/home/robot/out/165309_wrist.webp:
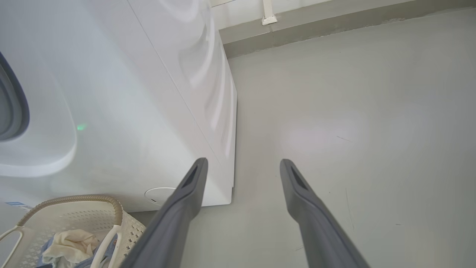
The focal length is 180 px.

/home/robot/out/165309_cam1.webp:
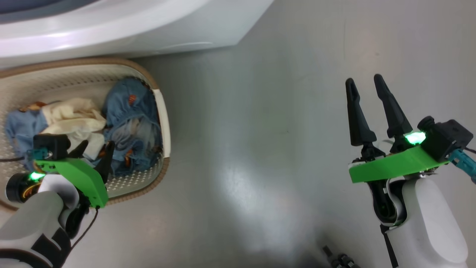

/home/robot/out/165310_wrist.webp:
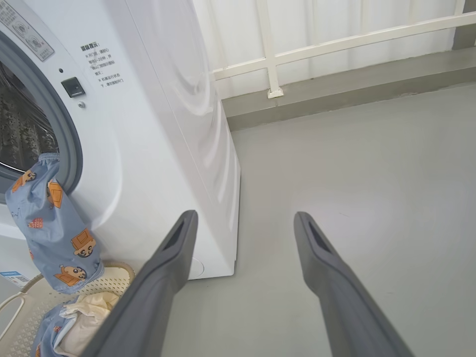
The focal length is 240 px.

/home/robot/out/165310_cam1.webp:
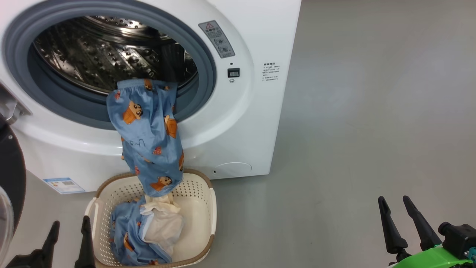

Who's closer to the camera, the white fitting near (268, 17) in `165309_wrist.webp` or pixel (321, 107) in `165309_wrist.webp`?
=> pixel (321, 107) in `165309_wrist.webp`
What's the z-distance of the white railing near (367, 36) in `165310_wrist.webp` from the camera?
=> about 38.5 inches
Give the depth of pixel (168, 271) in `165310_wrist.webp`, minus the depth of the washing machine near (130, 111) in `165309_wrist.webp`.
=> -4.6 inches
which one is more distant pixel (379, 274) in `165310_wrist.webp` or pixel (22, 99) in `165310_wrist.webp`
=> pixel (22, 99) in `165310_wrist.webp`
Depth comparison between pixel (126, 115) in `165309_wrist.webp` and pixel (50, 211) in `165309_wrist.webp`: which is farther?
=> pixel (50, 211) in `165309_wrist.webp`
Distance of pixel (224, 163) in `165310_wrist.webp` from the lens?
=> about 24.0 inches
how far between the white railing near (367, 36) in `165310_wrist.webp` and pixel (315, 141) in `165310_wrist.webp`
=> about 20.2 inches
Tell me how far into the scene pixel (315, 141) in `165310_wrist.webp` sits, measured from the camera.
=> about 35.1 inches
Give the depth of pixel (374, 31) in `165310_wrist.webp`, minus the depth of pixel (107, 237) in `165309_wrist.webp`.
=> 28.2 inches
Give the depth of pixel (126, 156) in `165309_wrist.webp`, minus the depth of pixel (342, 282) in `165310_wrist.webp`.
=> 7.2 inches
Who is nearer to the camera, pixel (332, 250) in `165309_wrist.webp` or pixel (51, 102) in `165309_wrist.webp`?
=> pixel (332, 250) in `165309_wrist.webp`
